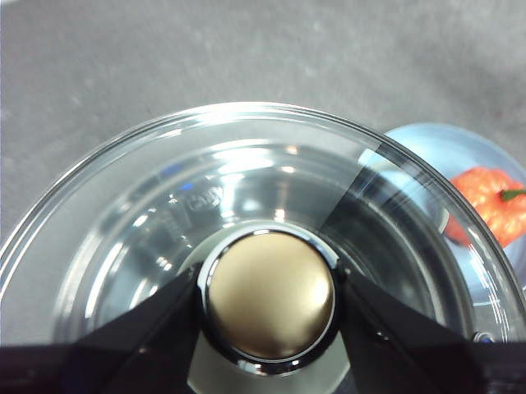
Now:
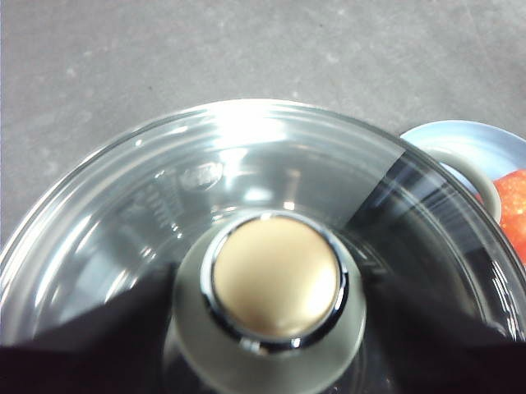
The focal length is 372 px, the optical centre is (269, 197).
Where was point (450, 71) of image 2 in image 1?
[417, 77]
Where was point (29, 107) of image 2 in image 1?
[42, 137]
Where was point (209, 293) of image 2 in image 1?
moved
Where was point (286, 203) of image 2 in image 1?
[277, 211]
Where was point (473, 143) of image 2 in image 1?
[438, 143]
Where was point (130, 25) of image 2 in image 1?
[125, 53]
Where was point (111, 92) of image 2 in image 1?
[114, 117]
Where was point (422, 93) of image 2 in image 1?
[392, 99]
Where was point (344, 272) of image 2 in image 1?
moved
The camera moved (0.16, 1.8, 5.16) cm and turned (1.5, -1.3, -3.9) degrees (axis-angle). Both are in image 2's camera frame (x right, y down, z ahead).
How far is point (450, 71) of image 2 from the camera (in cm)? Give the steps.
Same point in image 1: (417, 77)
Lens distortion: small
Corrected for the turn = (417, 77) rotated by (-1.5, 1.3, 3.9) degrees = (433, 97)
Parallax in y = 97 - 71 = 26 px
Pixels from centre = 97 - 197 = -100 px
Depth = (focal length * move down - pixels from centre * move ahead) / parallax = (372 * 1.8 - (-100) * 5.16) / 26 = (669.6 - (-516)) / 26 = 1185.6 / 26 = 45.6 cm
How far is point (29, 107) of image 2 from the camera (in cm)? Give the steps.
Same point in image 1: (42, 137)
Lens distortion: small
Corrected for the turn = (42, 137) rotated by (-1.5, 1.3, 3.9) degrees = (59, 133)
Parallax in x = 59 - 29 = 30 px
Pixels from centre = 59 - 269 = -210 px
Depth = (focal length * move right - pixels from centre * move ahead) / parallax = (372 * 0.16 - (-210) * 5.16) / 30 = (59.52 - (-1083.6)) / 30 = 1143.12 / 30 = 38.1 cm
